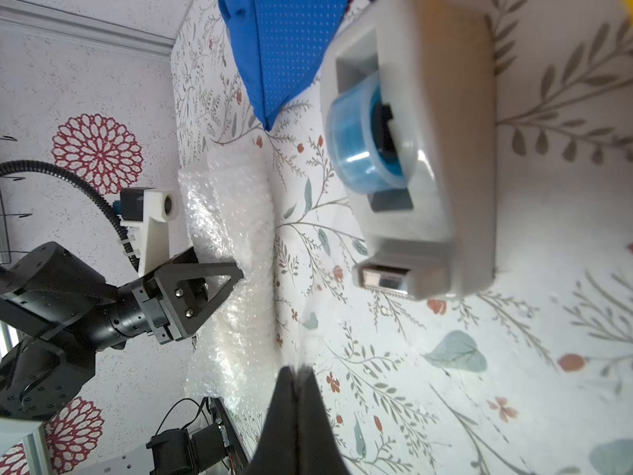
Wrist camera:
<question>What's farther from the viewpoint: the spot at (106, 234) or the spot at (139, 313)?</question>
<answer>spot at (106, 234)</answer>
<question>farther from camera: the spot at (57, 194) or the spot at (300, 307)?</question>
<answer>spot at (57, 194)</answer>
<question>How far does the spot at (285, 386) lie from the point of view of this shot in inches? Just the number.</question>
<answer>3.2</answer>
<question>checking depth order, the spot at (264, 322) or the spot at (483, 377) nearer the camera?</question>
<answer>spot at (483, 377)</answer>
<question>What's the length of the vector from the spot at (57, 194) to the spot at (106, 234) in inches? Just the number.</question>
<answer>4.8</answer>
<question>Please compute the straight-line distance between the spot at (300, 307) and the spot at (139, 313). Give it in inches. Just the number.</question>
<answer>6.6</answer>
